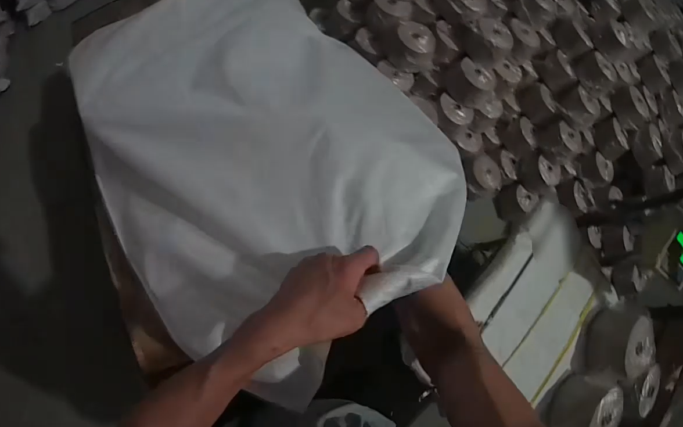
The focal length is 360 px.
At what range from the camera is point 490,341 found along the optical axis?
75.6 cm

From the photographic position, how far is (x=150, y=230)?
0.52 m

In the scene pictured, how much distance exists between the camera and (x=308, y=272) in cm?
36.6

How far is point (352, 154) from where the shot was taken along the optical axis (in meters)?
0.47

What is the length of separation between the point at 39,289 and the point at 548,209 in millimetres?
2188

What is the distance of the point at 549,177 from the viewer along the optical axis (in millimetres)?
1614

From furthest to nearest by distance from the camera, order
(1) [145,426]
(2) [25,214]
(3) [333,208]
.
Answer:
(2) [25,214] → (3) [333,208] → (1) [145,426]

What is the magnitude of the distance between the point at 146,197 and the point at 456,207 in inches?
19.10

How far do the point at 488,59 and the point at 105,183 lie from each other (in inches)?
61.78

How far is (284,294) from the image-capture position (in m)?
0.36

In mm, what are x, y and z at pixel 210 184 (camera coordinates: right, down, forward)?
(-190, -44, 498)

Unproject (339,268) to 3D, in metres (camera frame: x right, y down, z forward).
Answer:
(-0.002, 0.055, 0.358)

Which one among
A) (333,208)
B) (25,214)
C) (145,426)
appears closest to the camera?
(145,426)

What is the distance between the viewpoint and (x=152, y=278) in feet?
1.67

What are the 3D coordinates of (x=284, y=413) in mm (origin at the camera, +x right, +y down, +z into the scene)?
(-84, 335, 527)

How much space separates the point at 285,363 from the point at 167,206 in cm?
30.0

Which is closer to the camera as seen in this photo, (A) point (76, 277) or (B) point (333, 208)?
(B) point (333, 208)

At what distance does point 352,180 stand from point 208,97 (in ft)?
0.92

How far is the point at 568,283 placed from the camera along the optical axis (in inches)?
32.32

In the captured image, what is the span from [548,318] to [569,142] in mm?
1083

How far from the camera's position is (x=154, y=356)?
583 millimetres

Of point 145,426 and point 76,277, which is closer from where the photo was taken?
point 145,426

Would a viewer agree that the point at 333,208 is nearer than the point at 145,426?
No
